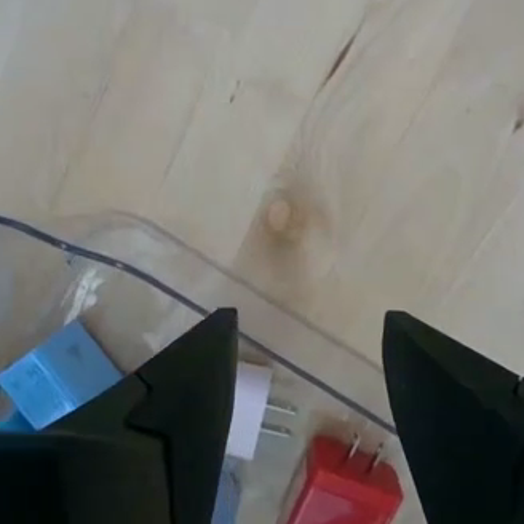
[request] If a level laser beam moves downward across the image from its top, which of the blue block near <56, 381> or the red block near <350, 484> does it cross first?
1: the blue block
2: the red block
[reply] 1
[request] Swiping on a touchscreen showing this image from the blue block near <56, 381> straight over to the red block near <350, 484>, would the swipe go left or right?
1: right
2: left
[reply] 1
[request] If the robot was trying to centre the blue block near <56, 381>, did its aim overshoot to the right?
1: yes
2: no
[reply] 1
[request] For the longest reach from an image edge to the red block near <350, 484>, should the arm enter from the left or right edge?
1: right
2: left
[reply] 2
